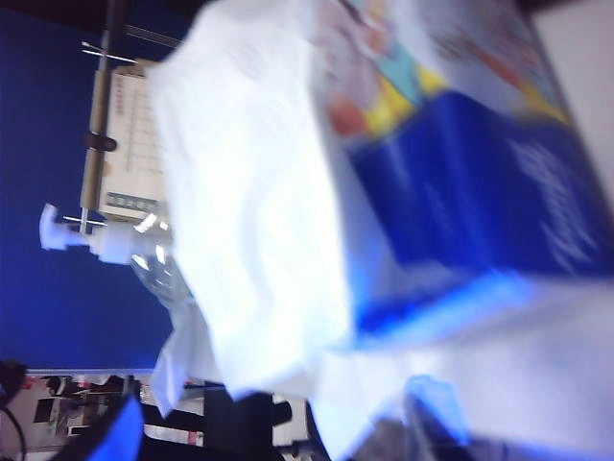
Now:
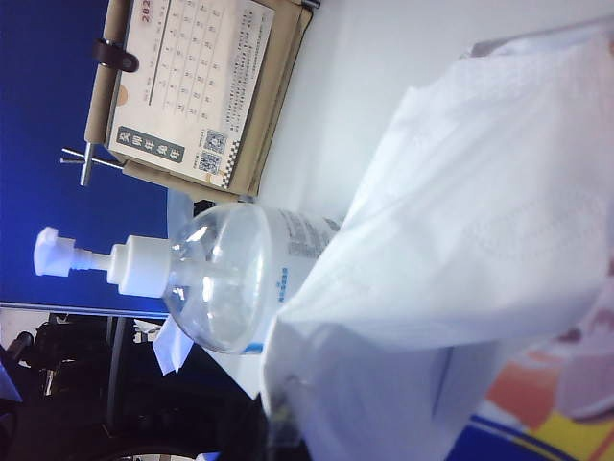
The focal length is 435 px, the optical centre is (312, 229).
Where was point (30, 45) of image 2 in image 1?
[38, 158]
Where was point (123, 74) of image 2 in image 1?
[106, 153]
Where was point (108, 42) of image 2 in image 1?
[94, 133]
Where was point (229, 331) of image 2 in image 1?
[178, 278]
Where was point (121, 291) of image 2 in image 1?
[100, 258]
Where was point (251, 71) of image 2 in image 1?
hidden
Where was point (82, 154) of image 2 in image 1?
[79, 218]
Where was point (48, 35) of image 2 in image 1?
[52, 148]
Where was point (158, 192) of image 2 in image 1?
hidden
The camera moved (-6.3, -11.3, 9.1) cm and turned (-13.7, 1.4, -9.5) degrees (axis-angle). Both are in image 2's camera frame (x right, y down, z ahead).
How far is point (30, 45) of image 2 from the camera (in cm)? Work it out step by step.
In image 1: (38, 158)
Lens distortion: small
With the camera's turn undone = (38, 158) rotated by (13.7, -1.4, 9.5) degrees = (25, -9)
Disparity in y = -9 − 45 = -54 px
Pixels from centre = -9 − 229 = -238 px
Depth = (focal length × move down − pixels from centre × move ahead) ÷ disparity = (435 × (-11.3) − (-238) × 9.1) ÷ (-54) = (-4915.5 − (-2165.8)) ÷ (-54) = -2749.7 ÷ (-54) = 50.9 cm
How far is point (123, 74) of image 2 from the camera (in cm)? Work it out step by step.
In image 1: (106, 153)
Lens distortion: small
With the camera's turn undone = (106, 153) rotated by (13.7, -1.4, 9.5) degrees = (101, -1)
Disparity in y = -1 − 74 = -75 px
Pixels from centre = -1 − 229 = -230 px
Depth = (focal length × move down − pixels from centre × move ahead) ÷ disparity = (435 × (-11.3) − (-230) × 9.1) ÷ (-75) = (-4915.5 − (-2093)) ÷ (-75) = -2822.5 ÷ (-75) = 37.6 cm
